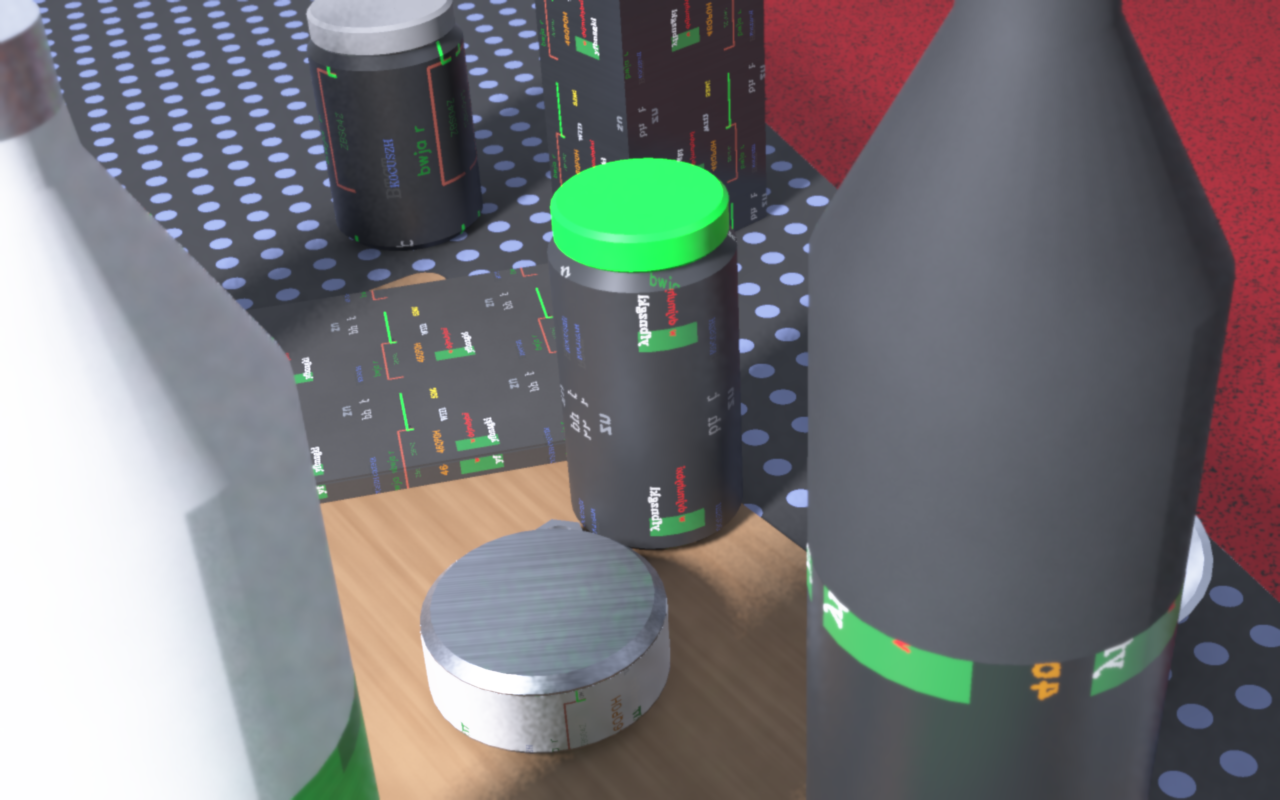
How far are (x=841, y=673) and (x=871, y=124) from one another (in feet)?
7.758

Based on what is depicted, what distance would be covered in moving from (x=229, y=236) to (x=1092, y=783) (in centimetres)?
62.1

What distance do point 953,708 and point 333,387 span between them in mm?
425

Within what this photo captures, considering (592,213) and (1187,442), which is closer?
(1187,442)

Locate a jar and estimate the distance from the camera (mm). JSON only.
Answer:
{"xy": [648, 351], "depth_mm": 585}

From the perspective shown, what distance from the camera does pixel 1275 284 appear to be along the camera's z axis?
219.5 cm

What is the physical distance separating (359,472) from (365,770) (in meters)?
0.318

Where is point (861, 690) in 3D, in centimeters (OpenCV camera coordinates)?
(5.1, 6.7, 38.4)

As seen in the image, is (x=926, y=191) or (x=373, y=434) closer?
(x=926, y=191)

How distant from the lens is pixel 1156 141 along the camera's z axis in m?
0.319

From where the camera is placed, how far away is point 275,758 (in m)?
0.329

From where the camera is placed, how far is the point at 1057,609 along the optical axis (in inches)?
13.76

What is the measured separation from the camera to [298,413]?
32.3 cm

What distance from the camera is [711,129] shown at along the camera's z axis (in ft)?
2.677

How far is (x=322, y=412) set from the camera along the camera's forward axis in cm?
71.7

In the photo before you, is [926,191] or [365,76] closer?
[926,191]

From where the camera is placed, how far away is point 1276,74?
108.36 inches

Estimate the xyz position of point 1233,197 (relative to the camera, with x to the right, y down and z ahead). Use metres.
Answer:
(0.859, -0.293, 2.403)
